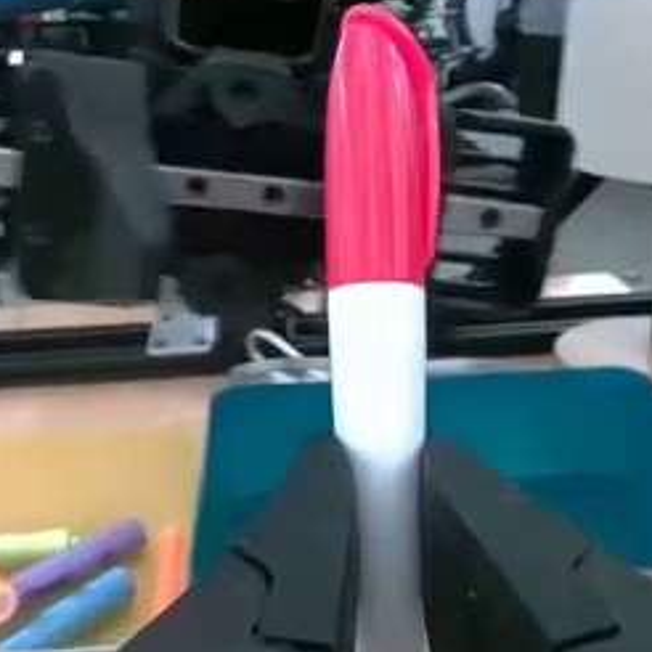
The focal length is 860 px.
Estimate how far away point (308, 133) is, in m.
0.228
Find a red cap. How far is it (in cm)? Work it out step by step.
Position in the image: (380, 112)
Endpoints: (381, 6), (381, 282)
Size in pixels = 282 - 6 = 276 px
Real size ≈ 3.4 cm
Depth = focal length × real size / size in pixels = 860 × 3.4 / 276 = 10.6 cm
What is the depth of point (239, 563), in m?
0.072
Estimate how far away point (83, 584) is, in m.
0.437
